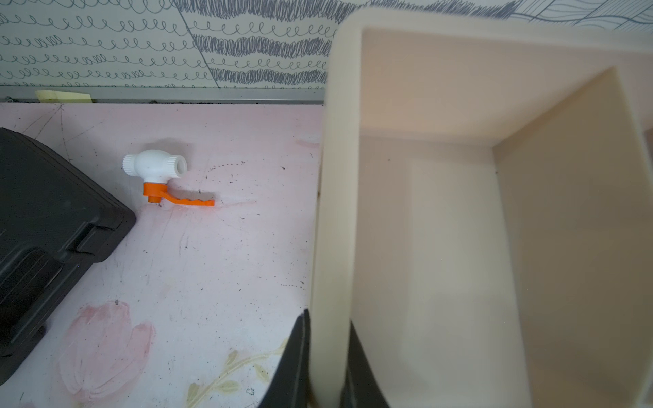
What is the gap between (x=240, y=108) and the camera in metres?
0.370

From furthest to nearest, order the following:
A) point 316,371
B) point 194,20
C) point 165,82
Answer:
1. point 165,82
2. point 194,20
3. point 316,371

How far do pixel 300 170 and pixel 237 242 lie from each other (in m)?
0.135

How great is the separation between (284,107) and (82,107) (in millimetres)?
310

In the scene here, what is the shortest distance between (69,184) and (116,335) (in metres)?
0.183

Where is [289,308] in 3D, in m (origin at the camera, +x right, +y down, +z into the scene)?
(-0.045, 0.140, 0.311)

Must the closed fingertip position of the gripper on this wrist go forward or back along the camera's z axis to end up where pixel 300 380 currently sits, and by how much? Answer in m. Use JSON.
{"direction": "back", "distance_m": 0.035}

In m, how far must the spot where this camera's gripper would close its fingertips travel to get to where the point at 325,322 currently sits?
0.035

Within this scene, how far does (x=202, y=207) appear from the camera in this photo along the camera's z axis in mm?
332

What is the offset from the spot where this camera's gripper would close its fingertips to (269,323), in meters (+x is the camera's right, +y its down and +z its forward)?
(-0.070, 0.106, 0.210)

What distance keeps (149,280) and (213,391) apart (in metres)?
0.158

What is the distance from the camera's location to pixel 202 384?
0.939 feet

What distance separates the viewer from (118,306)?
0.980 ft

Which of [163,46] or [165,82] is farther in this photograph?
[165,82]

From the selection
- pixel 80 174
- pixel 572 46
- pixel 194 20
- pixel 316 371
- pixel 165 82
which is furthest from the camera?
pixel 165 82

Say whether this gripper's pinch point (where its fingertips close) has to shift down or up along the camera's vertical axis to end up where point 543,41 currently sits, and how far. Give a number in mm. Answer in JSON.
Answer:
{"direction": "up", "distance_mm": 109}

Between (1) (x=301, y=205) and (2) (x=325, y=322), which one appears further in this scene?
(1) (x=301, y=205)

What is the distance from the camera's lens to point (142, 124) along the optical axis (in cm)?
35.3

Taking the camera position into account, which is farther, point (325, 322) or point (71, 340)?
point (71, 340)

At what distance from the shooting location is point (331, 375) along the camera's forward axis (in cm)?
6.4

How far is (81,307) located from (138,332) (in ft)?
0.266

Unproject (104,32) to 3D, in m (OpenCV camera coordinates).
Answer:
(-0.280, -0.199, 0.293)

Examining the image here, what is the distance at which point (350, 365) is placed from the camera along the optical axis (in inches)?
2.51

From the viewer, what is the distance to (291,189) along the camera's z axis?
0.347 m

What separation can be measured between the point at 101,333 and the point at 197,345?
12.2 centimetres

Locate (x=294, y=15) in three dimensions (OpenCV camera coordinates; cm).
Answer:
(-3.4, -21.0, 28.1)

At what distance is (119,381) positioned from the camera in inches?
11.08
